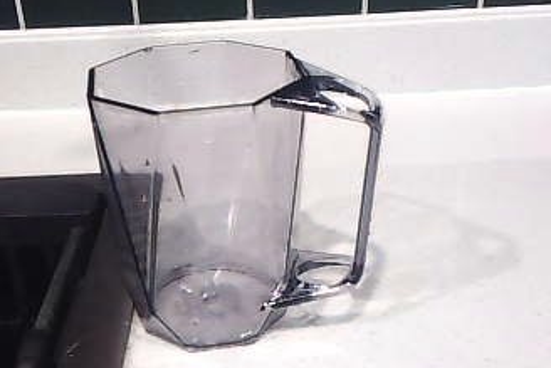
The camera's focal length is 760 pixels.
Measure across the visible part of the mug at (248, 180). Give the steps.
Actual span ≈ 11.3 cm
Opposite edges: (223, 43), (275, 322)
Span in the image = √((275 - 223)² + (322 - 43)²) = 284 px
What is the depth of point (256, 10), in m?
0.516
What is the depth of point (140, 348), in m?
0.299
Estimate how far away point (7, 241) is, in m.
0.397
